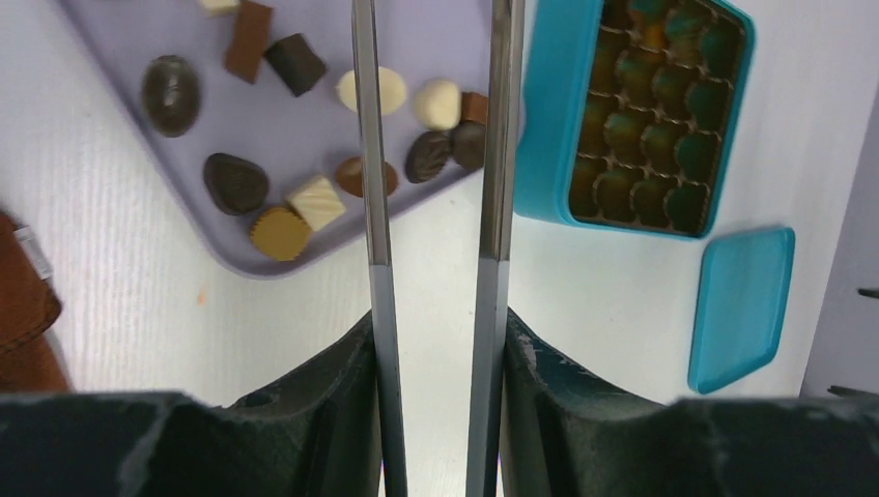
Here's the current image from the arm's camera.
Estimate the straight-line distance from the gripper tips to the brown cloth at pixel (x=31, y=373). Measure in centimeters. 20.4cm
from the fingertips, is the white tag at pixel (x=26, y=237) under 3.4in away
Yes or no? No
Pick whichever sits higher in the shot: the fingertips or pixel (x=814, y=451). The fingertips
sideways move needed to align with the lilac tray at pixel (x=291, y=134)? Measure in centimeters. Left by 8.4cm
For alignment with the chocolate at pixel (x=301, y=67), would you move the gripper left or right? Left
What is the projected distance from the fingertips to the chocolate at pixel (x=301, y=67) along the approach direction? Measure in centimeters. 13.3cm
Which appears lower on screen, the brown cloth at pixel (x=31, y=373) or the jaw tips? The brown cloth at pixel (x=31, y=373)
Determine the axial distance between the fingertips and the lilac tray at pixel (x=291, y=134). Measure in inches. 5.1in
